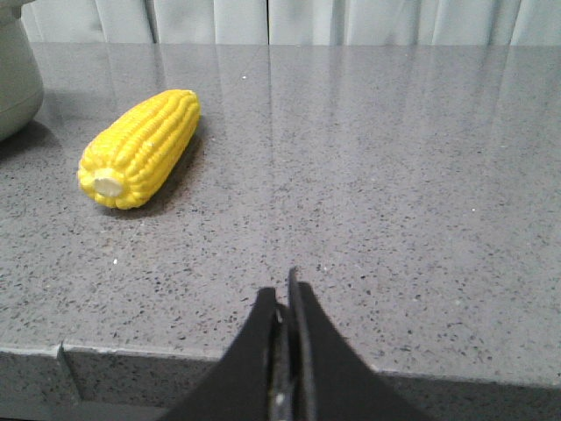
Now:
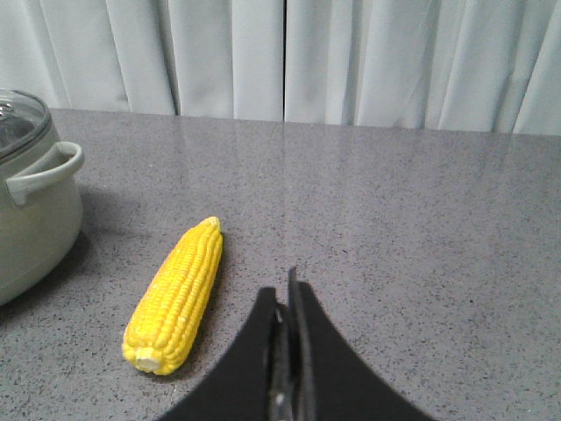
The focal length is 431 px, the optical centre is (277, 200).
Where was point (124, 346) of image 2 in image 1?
[80, 172]
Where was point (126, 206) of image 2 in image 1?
[95, 101]
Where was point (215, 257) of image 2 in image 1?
[189, 113]
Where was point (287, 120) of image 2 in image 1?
[273, 43]
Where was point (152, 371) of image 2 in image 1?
[114, 202]
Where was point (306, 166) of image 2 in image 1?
[293, 72]
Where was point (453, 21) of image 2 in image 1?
out of view
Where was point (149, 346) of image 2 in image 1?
[108, 165]
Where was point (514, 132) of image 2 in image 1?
[512, 44]
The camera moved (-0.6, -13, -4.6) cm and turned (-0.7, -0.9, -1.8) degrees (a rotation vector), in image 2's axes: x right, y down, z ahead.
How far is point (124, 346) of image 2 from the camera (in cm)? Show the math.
Match in image 1: (80, 172)
Lens distortion: small
Corrected for the turn = (80, 172) rotated by (0.7, 0.9, 1.8) degrees = (89, 161)
Disparity in y = 161 - 346 = -185 px
Pixels from centre = 161 - 200 = -39 px
Depth = (focal length × move down - pixels from centre × move ahead) / disparity = (431 × (-13) - (-39) × (-4.6)) / (-185) = (-5603 - 179.4) / (-185) = -5782.4 / (-185) = 31.3 cm
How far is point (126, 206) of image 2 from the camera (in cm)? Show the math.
Match in image 1: (95, 101)
Lens distortion: small
Corrected for the turn = (95, 101) rotated by (0.7, 0.9, 1.8) degrees = (106, 91)
Disparity in y = 91 - 206 = -115 px
Pixels from centre = 91 - 200 = -109 px
Depth = (focal length × move down - pixels from centre × move ahead) / disparity = (431 × (-13) - (-109) × (-4.6)) / (-115) = (-5603 - 501.4) / (-115) = -6104.4 / (-115) = 53.1 cm
